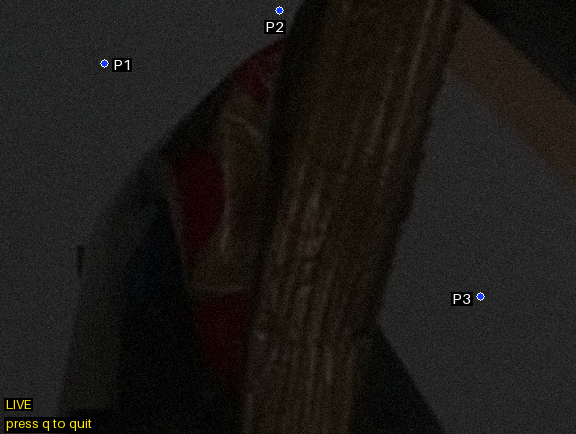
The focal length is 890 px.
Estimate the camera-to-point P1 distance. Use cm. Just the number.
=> 49
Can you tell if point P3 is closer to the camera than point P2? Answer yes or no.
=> yes
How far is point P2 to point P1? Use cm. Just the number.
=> 11
